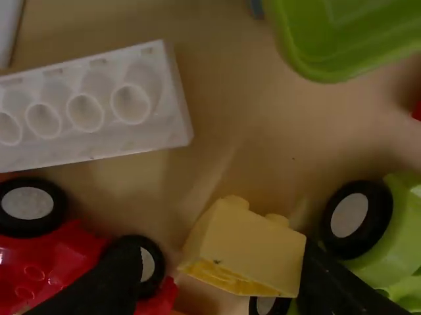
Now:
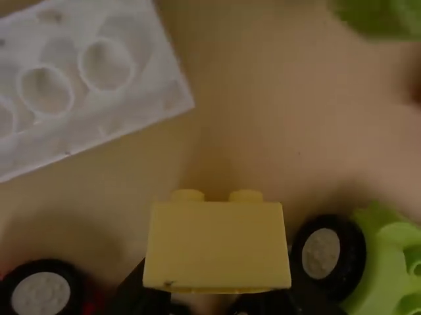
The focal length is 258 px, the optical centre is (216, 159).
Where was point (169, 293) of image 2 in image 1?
on the gripper
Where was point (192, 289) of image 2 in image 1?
on the gripper
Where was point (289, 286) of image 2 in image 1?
on the gripper
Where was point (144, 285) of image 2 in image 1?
on the gripper
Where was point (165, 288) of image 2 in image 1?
on the gripper
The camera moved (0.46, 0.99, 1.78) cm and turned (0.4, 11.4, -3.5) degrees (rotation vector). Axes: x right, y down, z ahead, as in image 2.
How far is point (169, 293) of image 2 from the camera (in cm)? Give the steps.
In image 1: it moves with the camera, so can't triangulate
Depth by eye ≈ 5.8 cm
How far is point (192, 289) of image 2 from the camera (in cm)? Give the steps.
In image 1: it moves with the camera, so can't triangulate
Depth by eye ≈ 5.8 cm
